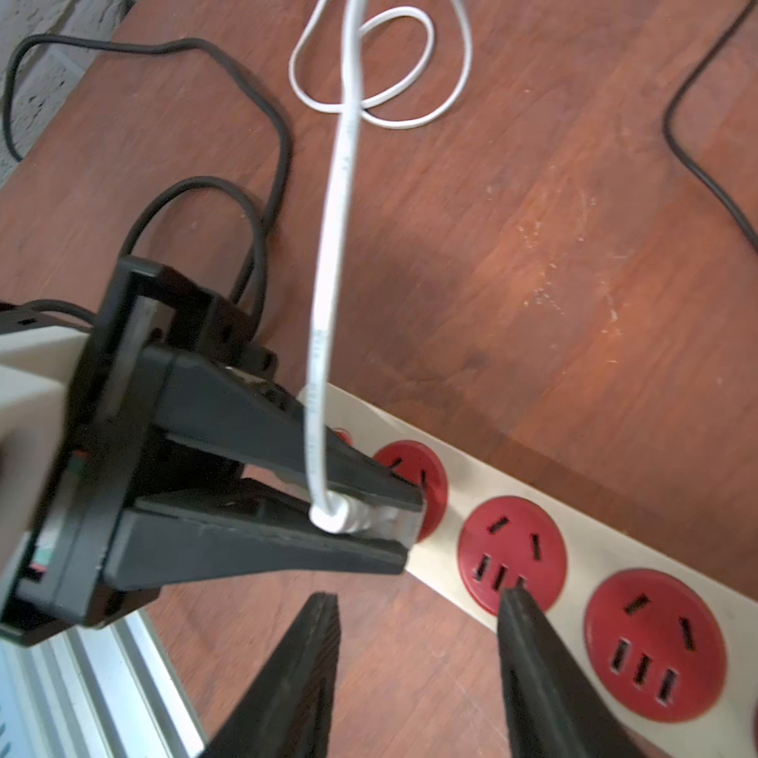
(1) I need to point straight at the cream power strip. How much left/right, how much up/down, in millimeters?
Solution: Right by 77 millimetres, down by 27 millimetres
